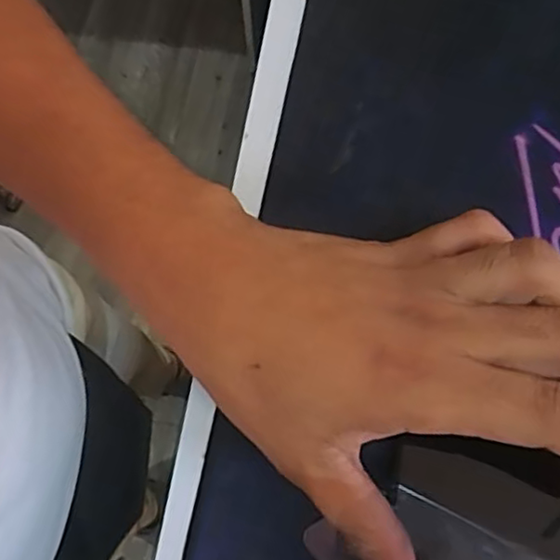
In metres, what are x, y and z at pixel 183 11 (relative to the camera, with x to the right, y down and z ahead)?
(-0.249, -0.692, 1.603)

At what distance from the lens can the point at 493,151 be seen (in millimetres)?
296

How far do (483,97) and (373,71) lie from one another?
0.054m

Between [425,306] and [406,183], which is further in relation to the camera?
[406,183]

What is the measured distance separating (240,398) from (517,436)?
0.089 m

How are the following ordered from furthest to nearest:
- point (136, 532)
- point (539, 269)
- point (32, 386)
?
point (136, 532), point (32, 386), point (539, 269)

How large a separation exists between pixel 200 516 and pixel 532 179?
0.681 ft

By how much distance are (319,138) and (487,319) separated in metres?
0.130

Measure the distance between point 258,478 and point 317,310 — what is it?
0.089 meters

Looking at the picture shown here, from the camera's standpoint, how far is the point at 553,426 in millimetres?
193

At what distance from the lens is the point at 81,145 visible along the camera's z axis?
0.793ft

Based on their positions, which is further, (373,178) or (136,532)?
(136,532)

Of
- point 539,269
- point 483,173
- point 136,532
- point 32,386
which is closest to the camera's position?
point 539,269

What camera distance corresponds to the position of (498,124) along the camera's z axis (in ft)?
0.979

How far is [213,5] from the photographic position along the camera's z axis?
1560 millimetres

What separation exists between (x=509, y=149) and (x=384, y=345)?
0.477 feet

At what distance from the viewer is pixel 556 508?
0.914ft

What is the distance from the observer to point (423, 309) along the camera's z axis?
0.685 feet

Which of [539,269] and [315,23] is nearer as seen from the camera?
[539,269]

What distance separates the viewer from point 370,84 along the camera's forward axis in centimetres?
30.1

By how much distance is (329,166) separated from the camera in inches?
11.58

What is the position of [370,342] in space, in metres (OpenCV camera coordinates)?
(0.029, 0.019, 0.203)

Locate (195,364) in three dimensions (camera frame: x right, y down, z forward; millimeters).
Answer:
(-30, 30, 227)
